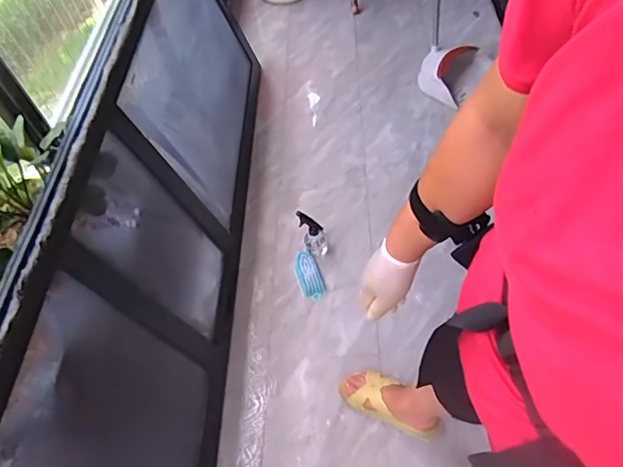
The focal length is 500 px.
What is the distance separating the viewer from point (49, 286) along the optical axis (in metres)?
0.82

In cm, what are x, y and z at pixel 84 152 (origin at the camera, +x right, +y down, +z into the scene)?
(-43.3, -15.5, 94.3)

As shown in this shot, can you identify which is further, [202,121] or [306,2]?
[306,2]

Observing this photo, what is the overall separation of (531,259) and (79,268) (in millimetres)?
838

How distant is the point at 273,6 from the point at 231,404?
1.72 metres

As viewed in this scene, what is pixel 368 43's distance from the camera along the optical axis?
1932 mm

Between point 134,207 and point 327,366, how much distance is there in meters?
0.61

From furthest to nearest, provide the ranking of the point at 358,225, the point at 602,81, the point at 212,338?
the point at 358,225 > the point at 212,338 > the point at 602,81

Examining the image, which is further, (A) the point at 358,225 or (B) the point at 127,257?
(A) the point at 358,225

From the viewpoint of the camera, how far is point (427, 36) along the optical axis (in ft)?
5.97

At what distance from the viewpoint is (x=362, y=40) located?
1951 mm

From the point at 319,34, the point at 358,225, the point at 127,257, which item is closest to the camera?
the point at 127,257

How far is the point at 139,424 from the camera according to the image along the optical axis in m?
1.02

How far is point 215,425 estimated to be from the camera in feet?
3.88

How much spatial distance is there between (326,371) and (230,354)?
0.25 m

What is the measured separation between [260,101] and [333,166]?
1.399 feet

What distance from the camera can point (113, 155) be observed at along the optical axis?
1063mm

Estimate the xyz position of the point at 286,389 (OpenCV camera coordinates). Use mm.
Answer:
(-64, 391, 1238)

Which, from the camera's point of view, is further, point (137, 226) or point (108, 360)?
point (137, 226)

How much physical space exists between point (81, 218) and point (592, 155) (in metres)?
0.93

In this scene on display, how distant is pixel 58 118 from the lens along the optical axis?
148.5 cm

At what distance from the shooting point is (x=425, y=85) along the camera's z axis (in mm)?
1704

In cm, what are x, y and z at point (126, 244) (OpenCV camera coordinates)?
(-40.1, 2.5, 107.4)
